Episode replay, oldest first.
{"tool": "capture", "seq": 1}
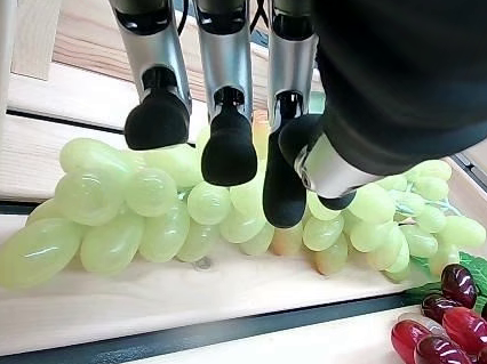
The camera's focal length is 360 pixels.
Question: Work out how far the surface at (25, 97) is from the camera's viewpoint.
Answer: roughly 22.8 cm

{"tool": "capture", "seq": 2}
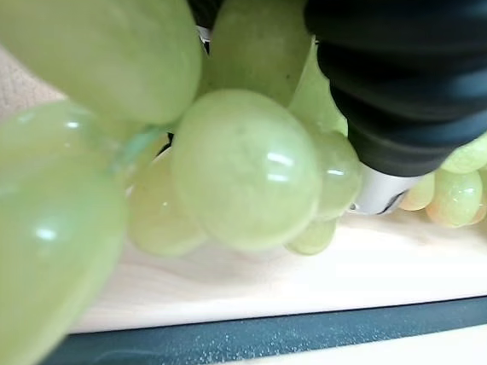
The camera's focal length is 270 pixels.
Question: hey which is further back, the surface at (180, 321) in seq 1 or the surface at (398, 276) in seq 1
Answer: the surface at (398, 276) in seq 1

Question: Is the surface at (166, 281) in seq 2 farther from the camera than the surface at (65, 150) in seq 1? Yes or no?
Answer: no

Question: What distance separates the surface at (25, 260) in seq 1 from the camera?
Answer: roughly 13.5 cm

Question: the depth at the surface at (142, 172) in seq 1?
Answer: roughly 15.7 cm

